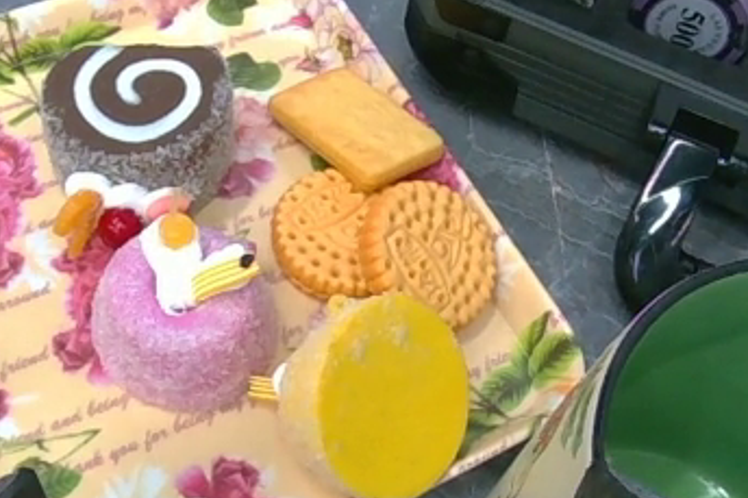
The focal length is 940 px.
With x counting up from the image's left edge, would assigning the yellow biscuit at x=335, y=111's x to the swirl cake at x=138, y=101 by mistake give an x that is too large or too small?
too large
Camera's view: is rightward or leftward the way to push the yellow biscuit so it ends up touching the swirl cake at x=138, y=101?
leftward
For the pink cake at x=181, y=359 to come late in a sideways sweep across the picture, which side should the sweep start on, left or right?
right
